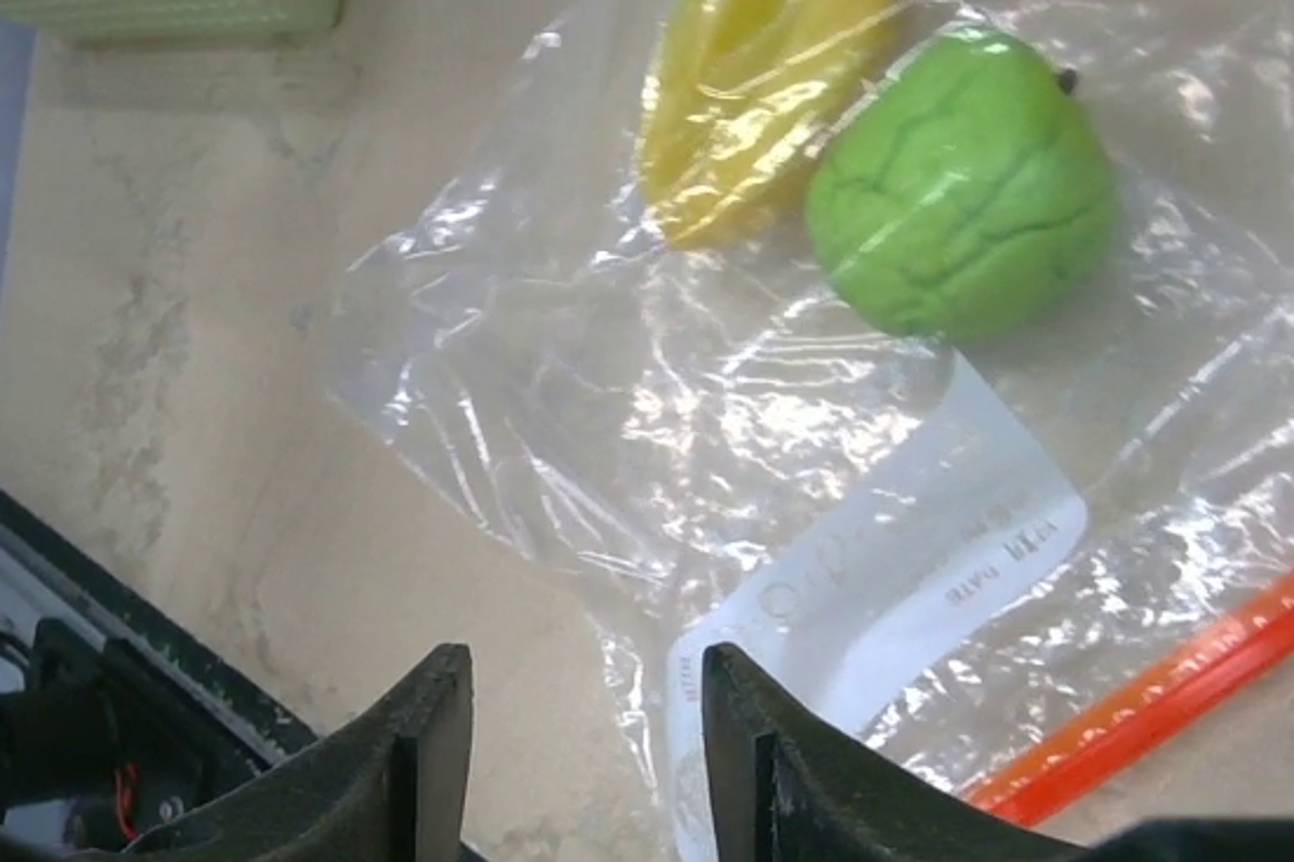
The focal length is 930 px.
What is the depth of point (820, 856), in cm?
7.9
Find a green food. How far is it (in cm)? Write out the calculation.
Position in the image: (961, 200)
Opposite edges: (871, 103), (1062, 294)
Span in pixels = √((1062 - 871)² + (294 - 103)²) = 270 px
Actual span ≈ 6.2 cm
Distance from the camera = focal length × actual span / span in pixels = 930 × 6.2 / 270 = 21.4 cm
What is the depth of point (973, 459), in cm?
21.9
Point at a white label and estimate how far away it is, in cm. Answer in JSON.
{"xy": [966, 517], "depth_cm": 22.2}
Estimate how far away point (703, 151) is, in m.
0.26
